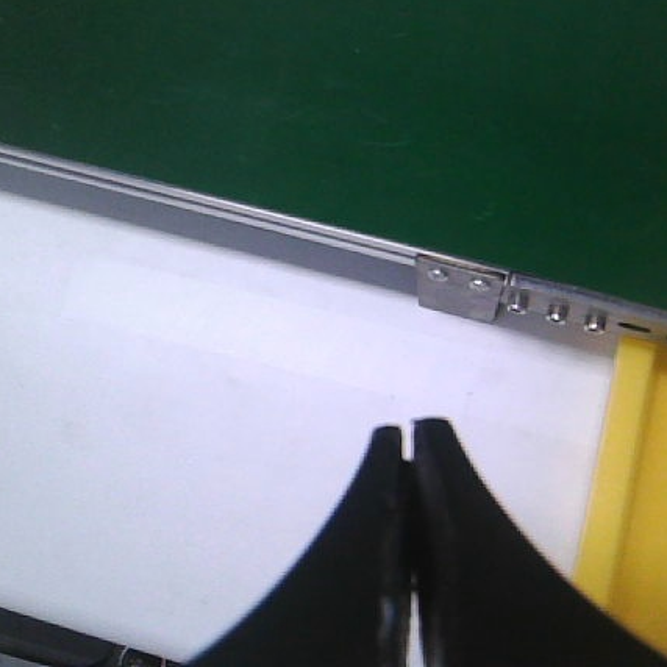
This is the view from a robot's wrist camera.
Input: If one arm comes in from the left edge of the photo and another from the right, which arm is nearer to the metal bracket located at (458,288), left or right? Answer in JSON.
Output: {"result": "right"}
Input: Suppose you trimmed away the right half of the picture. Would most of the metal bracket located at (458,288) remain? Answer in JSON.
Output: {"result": "no"}
